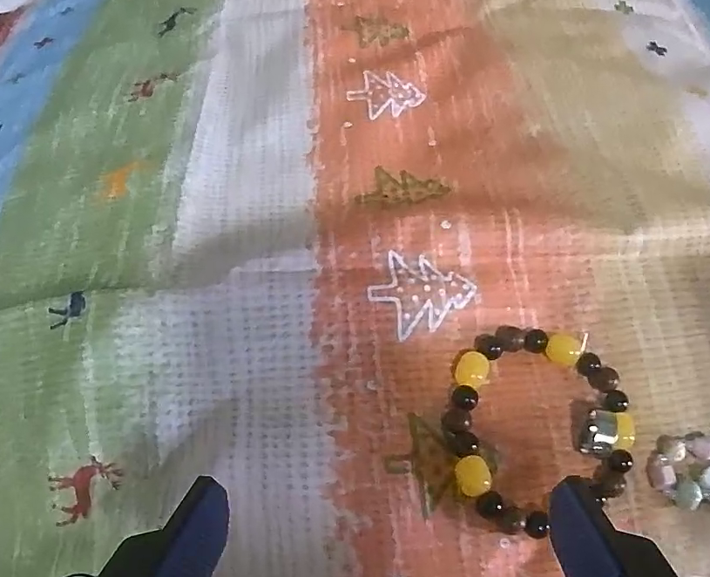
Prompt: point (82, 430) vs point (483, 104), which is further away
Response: point (483, 104)

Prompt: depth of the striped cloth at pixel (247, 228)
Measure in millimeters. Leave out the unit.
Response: 232

